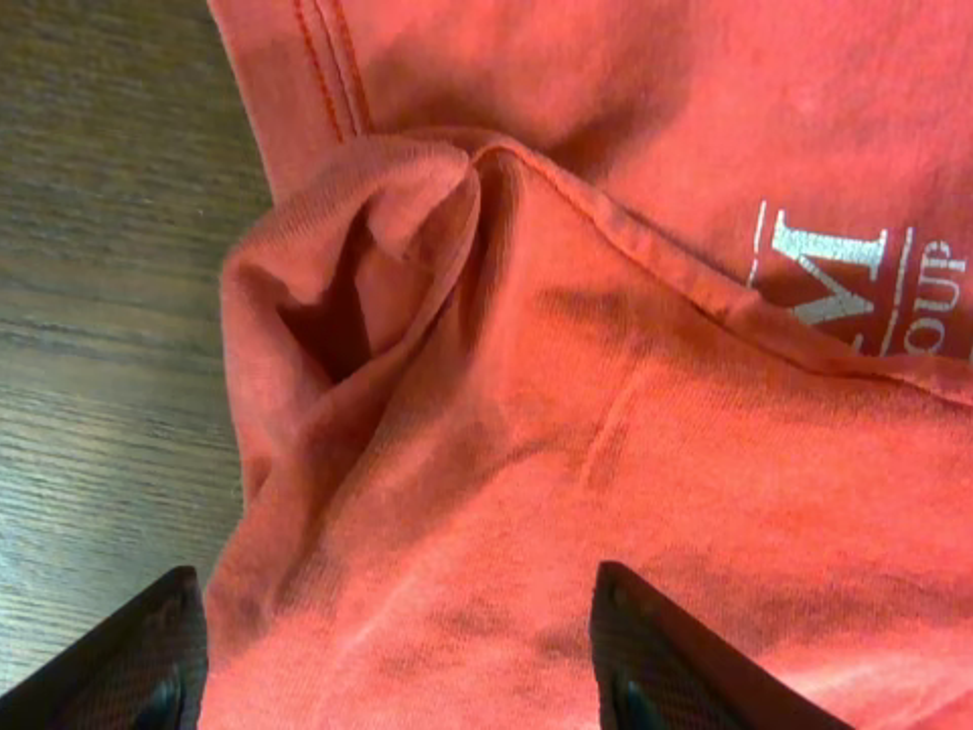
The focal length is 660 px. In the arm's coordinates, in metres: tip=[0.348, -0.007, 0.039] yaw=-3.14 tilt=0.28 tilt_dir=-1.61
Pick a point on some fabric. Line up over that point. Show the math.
Fabric: pixel (637, 274)
Going straight down, the gripper lands at: (396, 526)
Gap right in the picture ≈ 0.047 m
Gap up in the picture ≈ 0.046 m
Picture right, in the arm's axes = (cos(yaw), sin(yaw)) = (cos(-3.14), sin(-3.14)) = (-1.000, -0.002)
Picture up, in the arm's axes = (-sin(yaw), cos(yaw)) = (0.002, -1.000)
Move = gap right × picture right + gap up × picture up = 0.047 × (-1.000, -0.002) + 0.046 × (0.002, -1.000) = (-0.047, -0.046) m
Goal = tip + move = (0.348, -0.007) + (-0.047, -0.046) = (0.301, -0.053) m
Distance to move = √((-0.047)² + (-0.046)²) = 0.066 m
Lined up before the move (within 0.02 m)? 0.066 ≥ 0.02, so no
